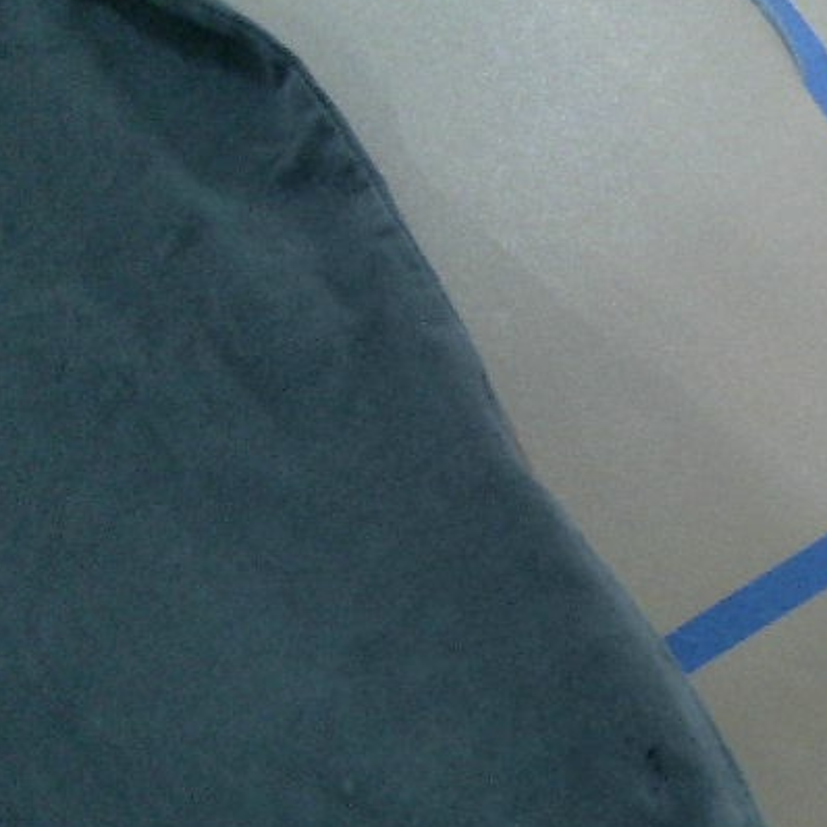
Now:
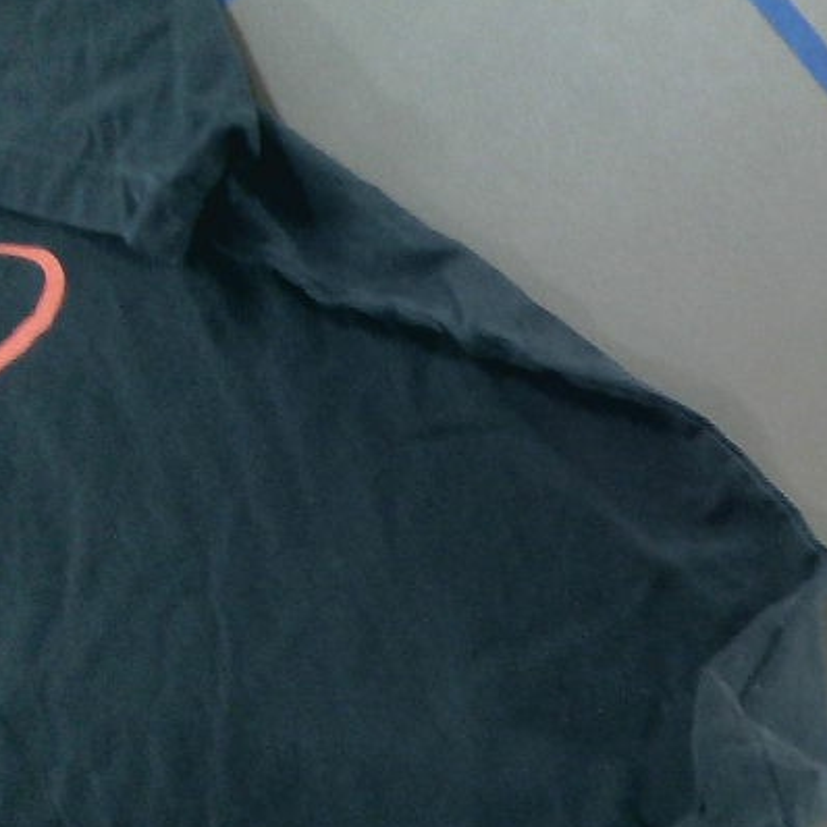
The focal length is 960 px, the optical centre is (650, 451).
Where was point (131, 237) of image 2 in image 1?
out of view
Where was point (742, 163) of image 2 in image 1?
out of view
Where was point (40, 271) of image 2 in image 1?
out of view
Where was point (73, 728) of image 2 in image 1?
out of view
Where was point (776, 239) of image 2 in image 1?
out of view
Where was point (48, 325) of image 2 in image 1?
out of view
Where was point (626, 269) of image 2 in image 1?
out of view
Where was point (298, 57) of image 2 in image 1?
out of view
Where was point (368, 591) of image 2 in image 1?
out of view
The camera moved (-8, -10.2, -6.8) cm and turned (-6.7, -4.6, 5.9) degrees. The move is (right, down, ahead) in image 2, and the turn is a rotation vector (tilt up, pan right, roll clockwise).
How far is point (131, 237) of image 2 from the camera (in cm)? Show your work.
In image 1: out of view, so can't triangulate
Estimated depth: about 35.4 cm
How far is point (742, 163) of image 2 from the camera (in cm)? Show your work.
In image 1: out of view, so can't triangulate
Estimated depth: about 31.5 cm
